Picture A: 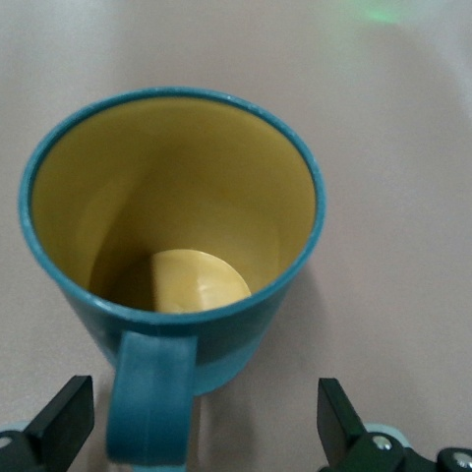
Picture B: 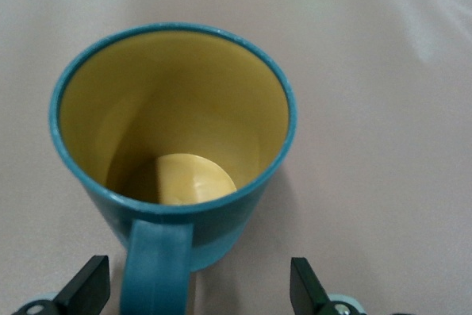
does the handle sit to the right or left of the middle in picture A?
Left.
